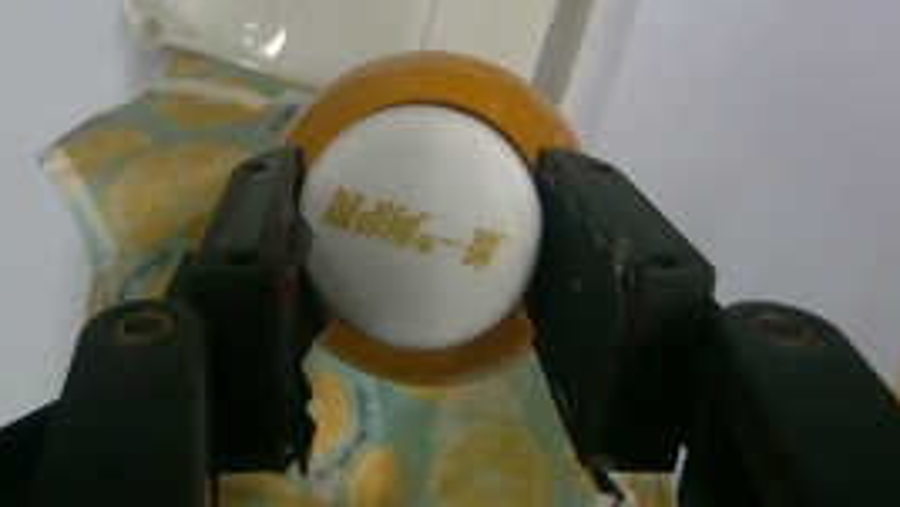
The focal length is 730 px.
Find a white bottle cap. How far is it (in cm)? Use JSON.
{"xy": [418, 189], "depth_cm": 9.3}
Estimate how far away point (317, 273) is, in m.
0.096
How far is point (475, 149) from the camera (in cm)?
9.2
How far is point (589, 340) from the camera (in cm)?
8.2
